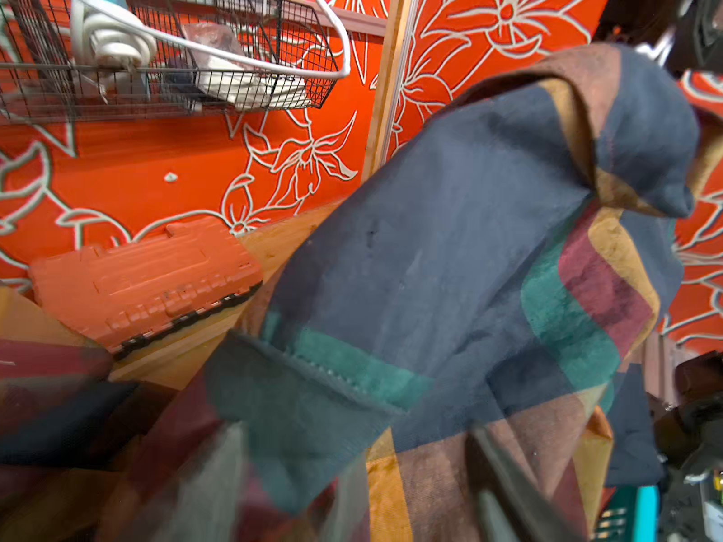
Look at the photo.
Question: Along the gripper's pointing direction, would the orange tool case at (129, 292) lie beyond a 20 in advance?
Answer: no

Question: Whether the orange tool case is to the gripper's right.
Answer: no

